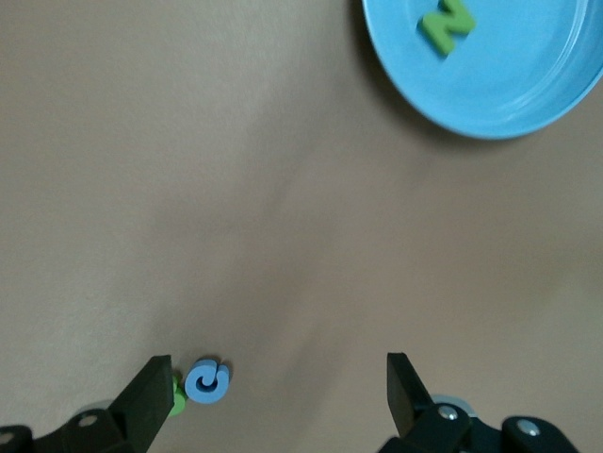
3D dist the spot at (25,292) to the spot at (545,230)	39.9 centimeters
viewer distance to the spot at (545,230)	30.6 centimeters
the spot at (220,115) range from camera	24.4 centimeters
